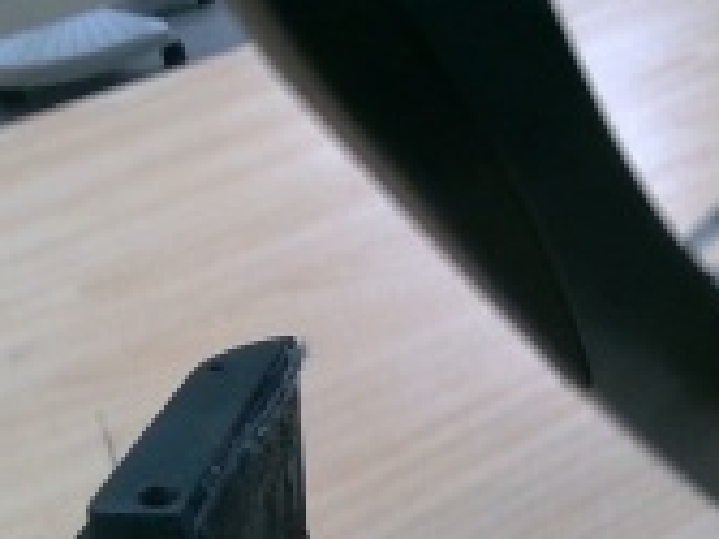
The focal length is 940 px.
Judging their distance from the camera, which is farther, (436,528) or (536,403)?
(536,403)

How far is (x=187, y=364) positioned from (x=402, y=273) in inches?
3.57

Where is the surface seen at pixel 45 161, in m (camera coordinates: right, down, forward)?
(-0.159, -0.054, 0.499)

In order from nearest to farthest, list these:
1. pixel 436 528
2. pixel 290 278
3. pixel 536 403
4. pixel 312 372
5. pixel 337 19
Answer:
pixel 337 19 → pixel 436 528 → pixel 536 403 → pixel 312 372 → pixel 290 278

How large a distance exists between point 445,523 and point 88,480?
0.402 ft

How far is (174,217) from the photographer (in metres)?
0.436

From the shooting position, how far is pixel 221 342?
36.0cm

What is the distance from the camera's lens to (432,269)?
1.228 feet

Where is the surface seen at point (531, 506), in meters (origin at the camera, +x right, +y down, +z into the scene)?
(0.052, 0.072, 0.274)

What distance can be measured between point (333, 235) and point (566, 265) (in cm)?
29.4

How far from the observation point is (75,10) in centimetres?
148.8

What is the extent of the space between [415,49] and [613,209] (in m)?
0.033

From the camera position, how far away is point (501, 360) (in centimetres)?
32.6

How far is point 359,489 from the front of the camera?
0.954 ft

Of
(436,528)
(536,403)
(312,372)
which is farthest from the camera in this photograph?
(312,372)

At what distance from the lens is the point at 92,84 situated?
1.958 metres

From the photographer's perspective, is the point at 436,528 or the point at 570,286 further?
the point at 436,528

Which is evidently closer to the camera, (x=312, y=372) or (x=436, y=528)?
(x=436, y=528)

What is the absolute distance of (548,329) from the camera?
0.120m

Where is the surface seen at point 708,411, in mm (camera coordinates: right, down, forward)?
(50, 20, 128)

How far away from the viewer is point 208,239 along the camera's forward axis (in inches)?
16.42

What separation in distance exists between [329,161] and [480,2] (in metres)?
0.360
